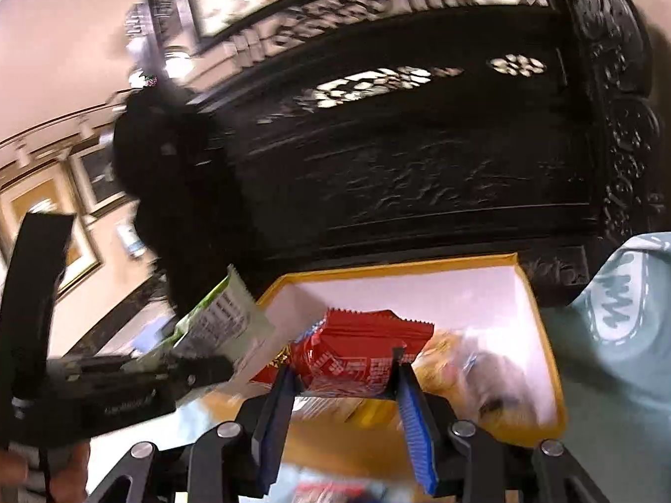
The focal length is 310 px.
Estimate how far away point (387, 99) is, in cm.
32.1
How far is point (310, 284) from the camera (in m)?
0.432
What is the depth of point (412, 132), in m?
0.337
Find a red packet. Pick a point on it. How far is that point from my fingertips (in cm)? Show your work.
Where the fingertips would meet: at (351, 379), depth ≈ 12.9 cm
Red packet: at (344, 356), depth ≈ 11.4 cm
Ahead = object depth − fingertip depth = 11.4 − 12.9 = -1.5 cm
Right of the fingertips ≈ -0.3 cm
Down from the fingertips ≈ -1.3 cm
Total distance = √(ahead² + right² + down²) = √((-1.5)² + (-0.3)² + (-1.3)²) = 2.0 cm
